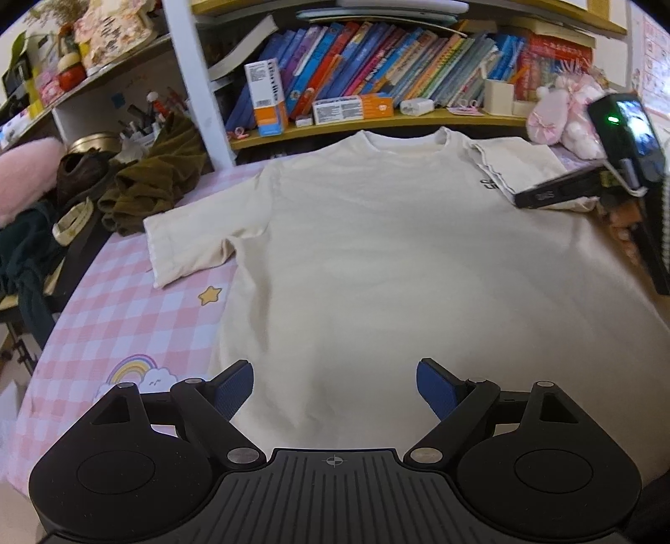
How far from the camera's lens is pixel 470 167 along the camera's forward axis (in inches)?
16.00

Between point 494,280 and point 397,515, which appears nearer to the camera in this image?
point 397,515

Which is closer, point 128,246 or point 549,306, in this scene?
point 549,306

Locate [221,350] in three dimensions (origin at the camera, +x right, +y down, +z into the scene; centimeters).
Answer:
(-9.2, 5.0, 23.6)

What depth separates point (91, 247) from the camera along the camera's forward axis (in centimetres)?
39.8

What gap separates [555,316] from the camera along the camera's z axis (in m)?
0.215

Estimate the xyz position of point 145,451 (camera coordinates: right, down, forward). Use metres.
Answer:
(-0.044, 0.037, 0.055)

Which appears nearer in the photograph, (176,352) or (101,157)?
(176,352)

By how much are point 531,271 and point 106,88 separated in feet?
3.517

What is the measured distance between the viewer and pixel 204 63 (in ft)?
1.309

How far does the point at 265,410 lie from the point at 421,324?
131mm

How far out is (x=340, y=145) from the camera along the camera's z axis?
490 mm

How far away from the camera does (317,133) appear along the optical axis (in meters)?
0.522

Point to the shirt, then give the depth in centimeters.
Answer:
(398, 260), 28.6 centimeters

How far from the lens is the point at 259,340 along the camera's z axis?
0.792 ft

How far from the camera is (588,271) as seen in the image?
0.242m

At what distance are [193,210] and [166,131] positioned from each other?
0.220 m

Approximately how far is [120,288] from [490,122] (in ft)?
2.249
